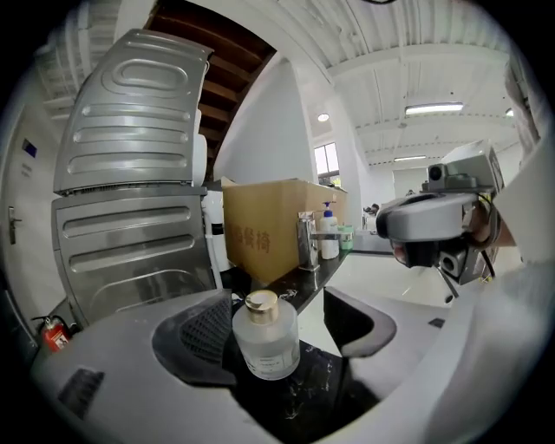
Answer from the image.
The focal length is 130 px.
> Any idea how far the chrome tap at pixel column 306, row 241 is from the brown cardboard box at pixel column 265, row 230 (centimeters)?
20 centimeters.
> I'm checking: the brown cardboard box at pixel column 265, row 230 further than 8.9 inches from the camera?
Yes.
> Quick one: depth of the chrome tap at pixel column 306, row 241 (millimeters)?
356 millimeters.
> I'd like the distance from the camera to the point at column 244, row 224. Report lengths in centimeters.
60 centimeters.
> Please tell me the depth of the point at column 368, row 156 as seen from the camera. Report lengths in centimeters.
440 centimeters.
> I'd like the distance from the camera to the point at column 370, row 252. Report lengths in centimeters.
45 centimeters.
